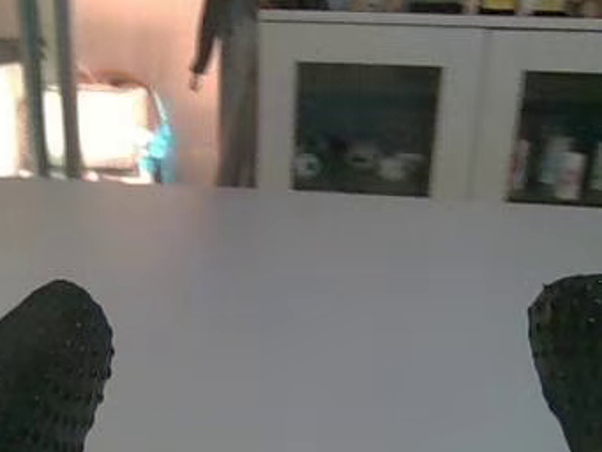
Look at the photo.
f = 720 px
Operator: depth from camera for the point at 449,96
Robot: Around 1084 mm.
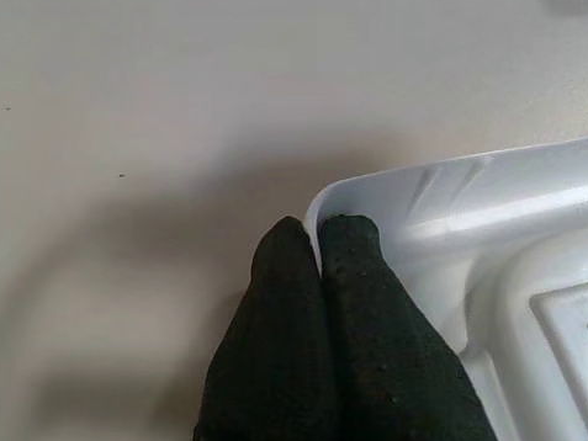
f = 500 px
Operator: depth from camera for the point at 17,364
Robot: Around 102 mm.
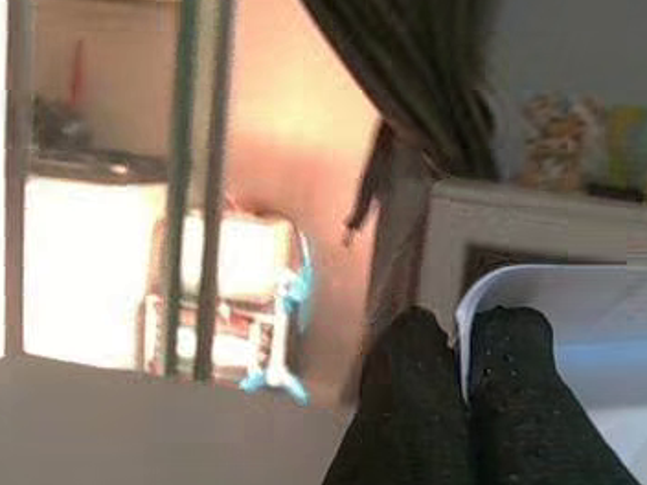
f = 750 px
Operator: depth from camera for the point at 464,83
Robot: Around 1233 mm.
